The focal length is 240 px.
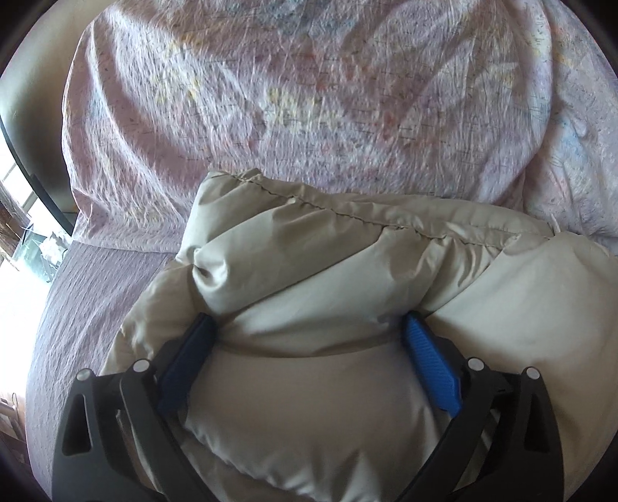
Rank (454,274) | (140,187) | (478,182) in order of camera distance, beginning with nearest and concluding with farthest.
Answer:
(454,274)
(478,182)
(140,187)

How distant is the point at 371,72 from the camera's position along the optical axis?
0.10 metres

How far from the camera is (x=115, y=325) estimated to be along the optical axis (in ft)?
0.51

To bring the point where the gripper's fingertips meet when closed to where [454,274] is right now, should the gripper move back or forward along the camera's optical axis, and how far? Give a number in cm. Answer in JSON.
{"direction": "back", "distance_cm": 2.5}

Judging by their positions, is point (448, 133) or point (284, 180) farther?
point (284, 180)

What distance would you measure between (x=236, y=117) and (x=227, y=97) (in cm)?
1.6

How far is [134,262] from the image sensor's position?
19.5 cm

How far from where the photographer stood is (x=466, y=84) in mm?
102

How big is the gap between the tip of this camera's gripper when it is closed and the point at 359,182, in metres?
0.09

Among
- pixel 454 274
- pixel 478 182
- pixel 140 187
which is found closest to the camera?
pixel 454 274

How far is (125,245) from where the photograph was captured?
0.20 metres

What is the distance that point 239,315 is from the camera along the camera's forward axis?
0.343 ft

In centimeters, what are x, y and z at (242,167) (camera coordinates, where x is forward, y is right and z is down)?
(16.0, -4.8, -6.2)

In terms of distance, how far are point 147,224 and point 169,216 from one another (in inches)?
1.43

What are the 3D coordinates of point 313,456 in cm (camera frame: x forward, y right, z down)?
(6.6, 0.2, 7.8)

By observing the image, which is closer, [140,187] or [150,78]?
[150,78]

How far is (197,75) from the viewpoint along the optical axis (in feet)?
0.35

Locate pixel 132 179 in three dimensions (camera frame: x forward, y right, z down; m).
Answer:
(0.176, -0.171, -0.071)

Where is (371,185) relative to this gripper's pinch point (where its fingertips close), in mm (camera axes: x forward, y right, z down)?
(16, 41, -78)

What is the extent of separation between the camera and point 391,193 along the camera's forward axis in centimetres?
14.4

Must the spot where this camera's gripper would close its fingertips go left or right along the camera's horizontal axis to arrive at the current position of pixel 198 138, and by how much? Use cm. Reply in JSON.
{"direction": "left", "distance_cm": 8.0}

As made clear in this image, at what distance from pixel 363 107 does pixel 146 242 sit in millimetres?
223

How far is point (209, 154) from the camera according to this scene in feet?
0.51

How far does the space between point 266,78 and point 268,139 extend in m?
0.04

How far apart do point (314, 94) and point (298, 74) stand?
0.02 meters

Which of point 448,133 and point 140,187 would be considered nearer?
point 448,133

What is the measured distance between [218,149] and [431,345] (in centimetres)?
17.5
